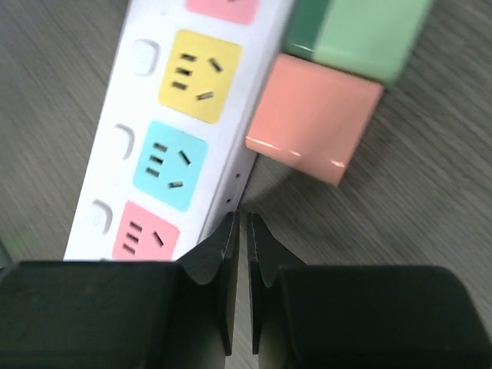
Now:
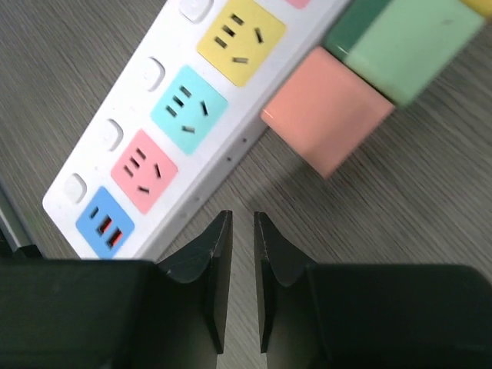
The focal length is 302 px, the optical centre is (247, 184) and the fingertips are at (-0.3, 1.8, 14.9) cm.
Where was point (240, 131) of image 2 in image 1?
[230, 168]
